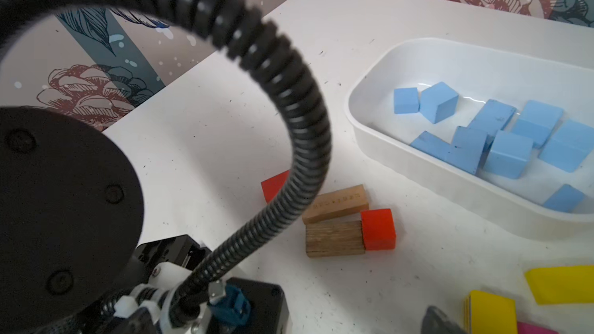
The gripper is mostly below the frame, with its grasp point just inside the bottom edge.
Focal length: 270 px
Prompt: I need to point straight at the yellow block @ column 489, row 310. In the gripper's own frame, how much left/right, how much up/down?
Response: right: 15.1 cm; down: 9.2 cm

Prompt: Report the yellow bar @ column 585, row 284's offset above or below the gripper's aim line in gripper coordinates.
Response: down: 8.0 cm

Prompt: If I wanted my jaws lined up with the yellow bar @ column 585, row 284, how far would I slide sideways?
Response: right: 23.0 cm

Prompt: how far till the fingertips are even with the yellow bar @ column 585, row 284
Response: 8.7 cm

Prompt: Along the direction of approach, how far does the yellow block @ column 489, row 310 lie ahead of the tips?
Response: 7.4 cm

